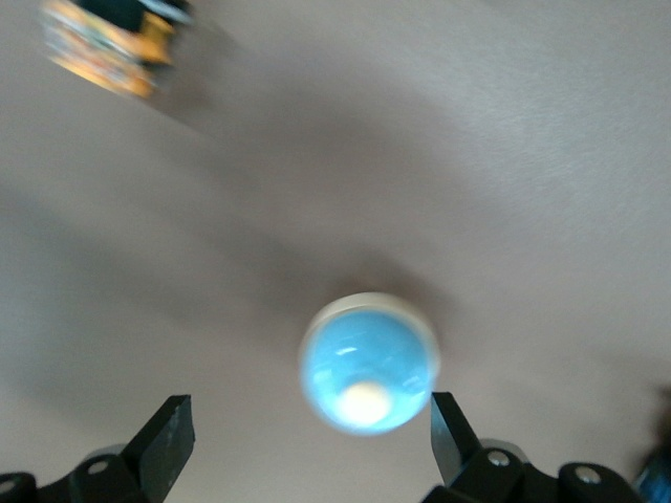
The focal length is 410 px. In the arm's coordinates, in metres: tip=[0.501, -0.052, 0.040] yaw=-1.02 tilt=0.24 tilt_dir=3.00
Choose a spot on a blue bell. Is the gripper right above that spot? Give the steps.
Blue bell: at (368, 362)
Going straight down, the gripper lands at: (317, 379)
Offset right in the image ~ 0.022 m
Offset up in the image ~ 0.011 m
Image right, in the arm's axes = (cos(yaw), sin(yaw)) = (cos(-1.02), sin(-1.02)) = (0.523, -0.852)
Image up, in the arm's axes = (-sin(yaw), cos(yaw)) = (0.852, 0.523)
Move = offset right * image right + offset up * image up = 0.022 * (0.523, -0.852) + 0.011 * (0.852, 0.523) = (0.021, -0.013) m
New position = tip + move = (0.501, -0.052) + (0.021, -0.013) = (0.522, -0.065) m
Distance to move = sqrt(0.021**2 + (-0.013)**2) = 0.025 m
Lined up (within 0.02 m)? 0.025 >= 0.02, so no
